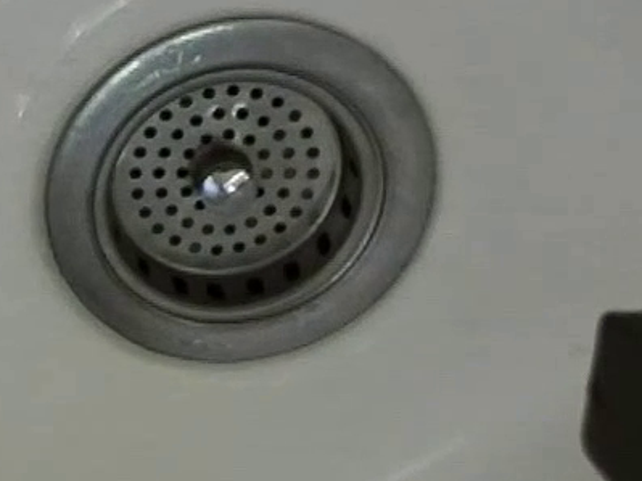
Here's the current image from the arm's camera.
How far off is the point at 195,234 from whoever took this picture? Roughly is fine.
approx. 349mm
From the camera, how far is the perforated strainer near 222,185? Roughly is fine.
approx. 343mm
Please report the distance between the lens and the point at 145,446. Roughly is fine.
approx. 383mm
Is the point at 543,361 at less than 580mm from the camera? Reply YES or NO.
YES
